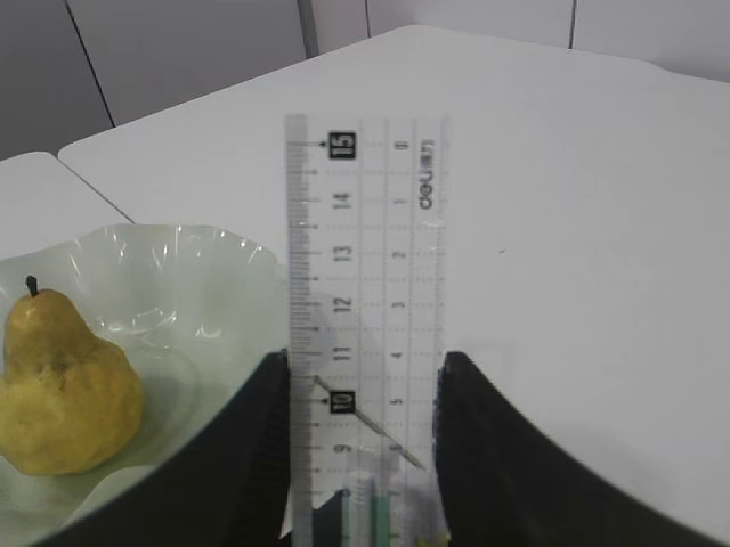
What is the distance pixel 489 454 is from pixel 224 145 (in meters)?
0.576

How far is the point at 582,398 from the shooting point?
29.7 centimetres

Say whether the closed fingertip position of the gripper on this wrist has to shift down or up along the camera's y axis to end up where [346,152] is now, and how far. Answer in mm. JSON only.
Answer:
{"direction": "up", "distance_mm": 44}

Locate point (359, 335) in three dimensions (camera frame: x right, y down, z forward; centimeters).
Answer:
(-0.1, 1.7, 11.3)

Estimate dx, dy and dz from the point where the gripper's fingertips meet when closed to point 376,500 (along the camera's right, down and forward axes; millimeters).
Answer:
(3, 29, 1)

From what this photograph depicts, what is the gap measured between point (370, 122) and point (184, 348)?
28.7 cm

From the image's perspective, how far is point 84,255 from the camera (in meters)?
0.371

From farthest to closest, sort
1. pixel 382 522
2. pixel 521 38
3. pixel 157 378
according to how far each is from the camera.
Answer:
pixel 521 38 > pixel 157 378 > pixel 382 522

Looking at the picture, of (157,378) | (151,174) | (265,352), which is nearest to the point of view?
(265,352)

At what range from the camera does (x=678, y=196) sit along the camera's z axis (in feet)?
1.461

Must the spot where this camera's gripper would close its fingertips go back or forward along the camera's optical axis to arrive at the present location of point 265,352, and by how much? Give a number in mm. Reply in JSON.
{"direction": "forward", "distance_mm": 180}

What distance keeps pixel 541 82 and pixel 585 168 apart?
215mm

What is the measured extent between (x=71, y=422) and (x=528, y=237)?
0.315 metres

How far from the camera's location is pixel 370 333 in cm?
11.3

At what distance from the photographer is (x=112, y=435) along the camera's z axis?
269mm

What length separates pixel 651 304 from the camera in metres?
0.349

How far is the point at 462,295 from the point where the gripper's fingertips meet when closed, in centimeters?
26.1

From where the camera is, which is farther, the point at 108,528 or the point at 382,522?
the point at 382,522

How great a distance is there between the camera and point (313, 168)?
10.8 centimetres

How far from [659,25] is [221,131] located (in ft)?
1.736

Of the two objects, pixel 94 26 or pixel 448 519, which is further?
pixel 94 26

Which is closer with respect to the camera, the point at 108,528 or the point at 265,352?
the point at 108,528

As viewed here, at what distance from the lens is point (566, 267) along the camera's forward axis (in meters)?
0.388

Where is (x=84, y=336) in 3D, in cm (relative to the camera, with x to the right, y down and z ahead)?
(-13.8, 4.2, 27.6)

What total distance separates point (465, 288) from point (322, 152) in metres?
0.286

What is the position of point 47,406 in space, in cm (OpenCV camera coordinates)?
(-14.3, 6.9, 25.3)

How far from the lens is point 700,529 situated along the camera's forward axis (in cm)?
23.6
